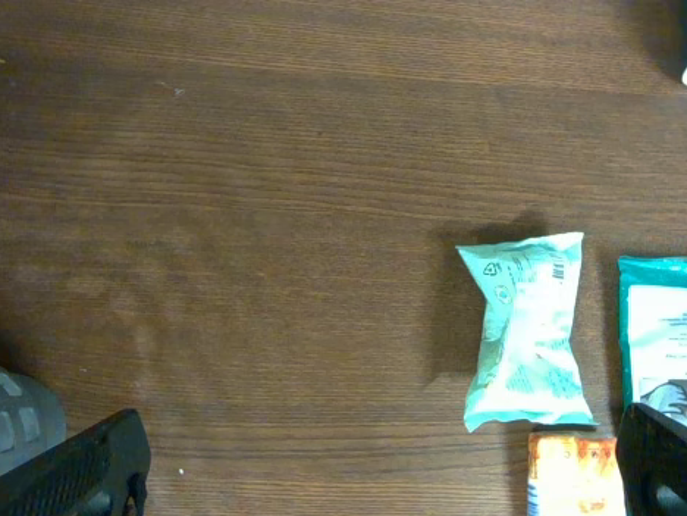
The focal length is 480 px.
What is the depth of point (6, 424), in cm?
23.2
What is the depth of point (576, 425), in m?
0.319
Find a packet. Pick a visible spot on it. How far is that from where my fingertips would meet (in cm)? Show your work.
Where the fingertips would meet: at (380, 434), depth: about 9.5 cm
Packet: at (526, 272), depth: about 29.2 cm
Ahead = object depth - fingertip depth = 29.2 - 9.5 = 19.7 cm
Right of the fingertips: about 8.7 cm
Down from the fingertips: about -2.9 cm
Straight-line distance = sqrt(ahead^2 + right^2 + down^2) = sqrt(19.7^2 + 8.7^2 + (-2.9)^2) = 21.7 cm
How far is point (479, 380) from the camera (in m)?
0.292
